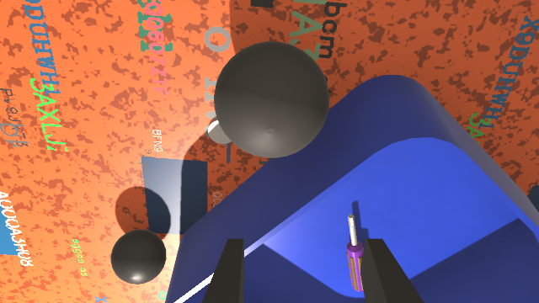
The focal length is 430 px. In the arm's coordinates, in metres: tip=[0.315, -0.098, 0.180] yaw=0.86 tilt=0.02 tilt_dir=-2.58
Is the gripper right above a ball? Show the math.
Ball: at (271, 99)
Spot straight below the gripper: (291, 55)
Offset right in the picture ≈ -0.010 m
Offset up in the picture ≈ -0.015 m
Picture right, in the arm's axes = (cos(yaw), sin(yaw)) = (cos(0.86), sin(0.86)) = (0.652, 0.758)
Picture up, in the arm's axes = (-sin(yaw), cos(yaw)) = (-0.758, 0.652)
Move = offset right * picture right + offset up * picture up = -0.010 * (0.652, 0.758) + (-0.015) * (-0.758, 0.652) = (0.005, -0.017) m
New position = tip + move = (0.315, -0.098) + (0.005, -0.017) = (0.320, -0.115) m
Distance to move = sqrt(0.005^2 + (-0.017)^2) = 0.018 m
Lined up (within 0.02 m)? 0.018 < 0.02, so yes
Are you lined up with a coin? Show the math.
Coin: at (217, 133)
Spot straight below the gripper: (291, 55)
Offset right in the picture ≈ -0.047 m
Offset up in the picture ≈ -0.074 m
Picture right, in the arm's axes = (cos(yaw), sin(yaw)) = (cos(0.86), sin(0.86)) = (0.652, 0.758)
Picture up, in the arm's axes = (-sin(yaw), cos(yaw)) = (-0.758, 0.652)
Move = offset right * picture right + offset up * picture up = -0.047 * (0.652, 0.758) + (-0.074) * (-0.758, 0.652) = (0.025, -0.084) m
New position = tip + move = (0.315, -0.098) + (0.025, -0.084) = (0.340, -0.182) m
Distance to move = sqrt(0.025^2 + (-0.084)^2) = 0.088 m
Lined up (within 0.02 m)? 0.088 >= 0.02, so no
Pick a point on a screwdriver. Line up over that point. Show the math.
Screwdriver: at (354, 256)
Spot straight below the gripper: (291, 55)
Offset right in the picture ≈ 0.060 m
Offset up in the picture ≈ -0.182 m
Picture right, in the arm's axes = (cos(yaw), sin(yaw)) = (cos(0.86), sin(0.86)) = (0.652, 0.758)
Picture up, in the arm's axes = (-sin(yaw), cos(yaw)) = (-0.758, 0.652)
Move = offset right * picture right + offset up * picture up = 0.060 * (0.652, 0.758) + (-0.182) * (-0.758, 0.652) = (0.177, -0.073) m
New position = tip + move = (0.315, -0.098) + (0.177, -0.073) = (0.492, -0.171) m
Distance to move = sqrt(0.177^2 + (-0.073)^2) = 0.191 m
Lined up already (within 0.02 m)? 0.191 >= 0.02, so no
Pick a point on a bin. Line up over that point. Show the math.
Bin: at (383, 200)
Spot straight below the gripper: (291, 55)
Offset right in the picture ≈ 0.078 m
Offset up in the picture ≈ -0.133 m
Picture right, in the arm's axes = (cos(yaw), sin(yaw)) = (cos(0.86), sin(0.86)) = (0.652, 0.758)
Picture up, in the arm's axes = (-sin(yaw), cos(yaw)) = (-0.758, 0.652)
Move = offset right * picture right + offset up * picture up = 0.078 * (0.652, 0.758) + (-0.133) * (-0.758, 0.652) = (0.152, -0.028) m
New position = tip + move = (0.315, -0.098) + (0.152, -0.028) = (0.467, -0.126) m
Distance to move = sqrt(0.152^2 + (-0.028)^2) = 0.155 m
Lined up already (within 0.02 m)? 0.155 >= 0.02, so no
